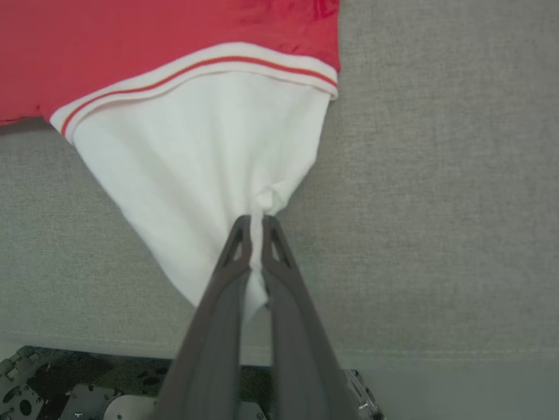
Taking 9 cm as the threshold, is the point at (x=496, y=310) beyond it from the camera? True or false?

True.

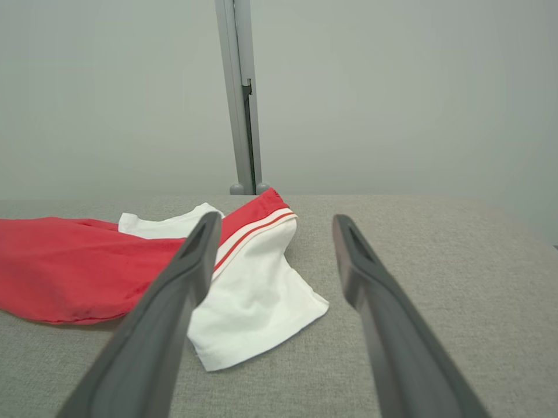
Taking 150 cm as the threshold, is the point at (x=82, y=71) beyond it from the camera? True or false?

False.

